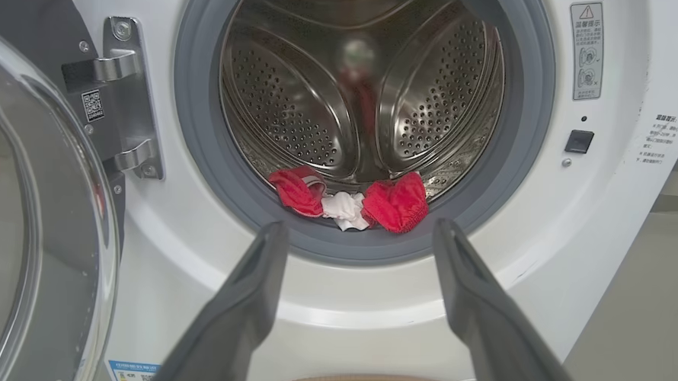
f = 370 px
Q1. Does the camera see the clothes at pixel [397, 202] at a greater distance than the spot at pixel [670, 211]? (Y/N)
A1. N.

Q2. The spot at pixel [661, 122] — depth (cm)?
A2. 31.4 cm.

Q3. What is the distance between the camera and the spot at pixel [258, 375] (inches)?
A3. 19.0 in.

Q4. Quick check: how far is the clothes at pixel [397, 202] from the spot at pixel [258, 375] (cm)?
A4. 28.9 cm.

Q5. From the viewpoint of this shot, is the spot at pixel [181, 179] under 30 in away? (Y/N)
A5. Y.

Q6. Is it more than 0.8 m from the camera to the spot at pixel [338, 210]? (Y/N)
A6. N.

